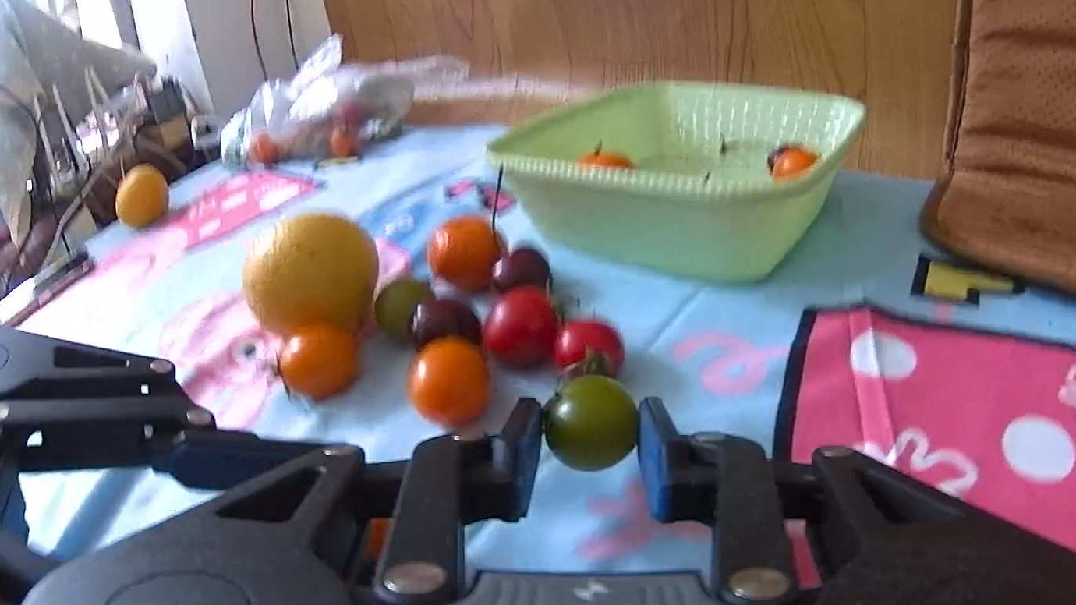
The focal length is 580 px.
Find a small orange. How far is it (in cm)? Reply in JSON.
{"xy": [142, 195], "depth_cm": 47.0}
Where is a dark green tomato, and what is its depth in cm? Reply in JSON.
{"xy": [591, 433], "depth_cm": 13.6}
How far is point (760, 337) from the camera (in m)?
0.216
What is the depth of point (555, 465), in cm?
17.6
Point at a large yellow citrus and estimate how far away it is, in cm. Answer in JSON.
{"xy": [310, 273], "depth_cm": 22.4}
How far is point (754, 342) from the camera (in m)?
0.214
